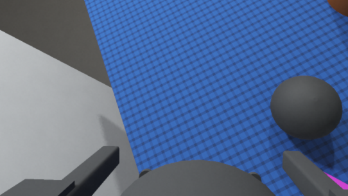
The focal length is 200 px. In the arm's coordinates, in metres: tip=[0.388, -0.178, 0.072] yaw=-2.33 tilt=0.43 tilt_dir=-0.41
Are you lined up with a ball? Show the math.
Ball: at (306, 107)
Spot straight below the gripper: (215, 154)
Gap right in the image ≈ 0.088 m
Gap up in the image ≈ 0.044 m
Image right, in the arm's axes = (cos(yaw), sin(yaw)) = (cos(-2.33), sin(-2.33)) = (-0.688, -0.725)
Image up, in the arm's axes = (-sin(yaw), cos(yaw)) = (0.725, -0.688)
Move = gap right × image right + gap up × image up = 0.088 × (-0.688, -0.725) + 0.044 × (0.725, -0.688) = (-0.029, -0.094) m
Goal = tip + move = (0.388, -0.178) + (-0.029, -0.094) = (0.359, -0.272) m
Distance to move = √((-0.029)² + (-0.094)²) = 0.098 m
Lined up (within 0.02 m)? 0.098 ≥ 0.02, so no
